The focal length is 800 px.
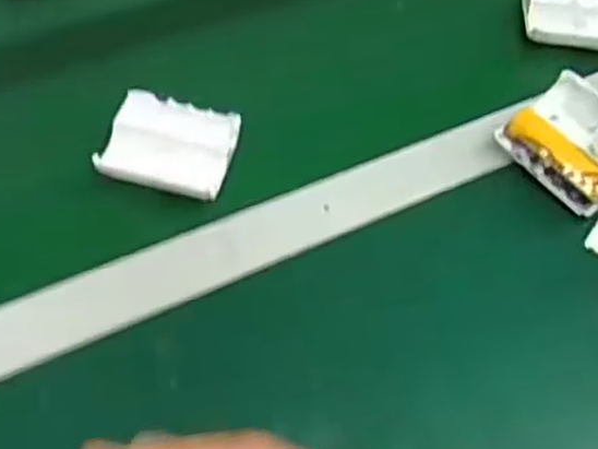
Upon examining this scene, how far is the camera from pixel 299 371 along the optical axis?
1.477 ft

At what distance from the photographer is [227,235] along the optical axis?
48.5 cm

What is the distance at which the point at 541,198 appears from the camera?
0.530m

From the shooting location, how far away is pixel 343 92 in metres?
0.692

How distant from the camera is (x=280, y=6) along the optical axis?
0.680 meters

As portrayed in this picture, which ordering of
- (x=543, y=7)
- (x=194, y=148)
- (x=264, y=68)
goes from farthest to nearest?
(x=264, y=68), (x=543, y=7), (x=194, y=148)

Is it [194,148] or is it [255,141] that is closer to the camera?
[194,148]

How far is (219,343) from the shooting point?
0.442 metres

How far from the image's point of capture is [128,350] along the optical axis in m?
0.428

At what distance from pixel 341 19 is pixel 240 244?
0.927ft

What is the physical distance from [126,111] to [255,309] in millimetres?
163

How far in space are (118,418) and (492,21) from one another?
0.422 metres

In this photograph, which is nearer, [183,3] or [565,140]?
[565,140]

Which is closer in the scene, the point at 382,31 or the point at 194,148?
the point at 194,148

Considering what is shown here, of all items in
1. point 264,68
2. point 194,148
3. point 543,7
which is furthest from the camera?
point 264,68

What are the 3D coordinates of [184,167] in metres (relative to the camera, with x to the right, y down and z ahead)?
(-0.072, -0.036, 0.496)

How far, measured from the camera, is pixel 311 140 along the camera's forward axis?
70.8 centimetres

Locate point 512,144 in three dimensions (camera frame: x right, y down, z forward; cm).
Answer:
(13.8, -5.3, 53.3)

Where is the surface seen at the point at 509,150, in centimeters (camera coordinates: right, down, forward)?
(13.6, -5.0, 53.4)

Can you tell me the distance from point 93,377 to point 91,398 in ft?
0.034

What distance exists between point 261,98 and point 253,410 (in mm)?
339

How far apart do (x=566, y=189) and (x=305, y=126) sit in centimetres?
25.4

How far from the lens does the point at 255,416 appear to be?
17.25 inches
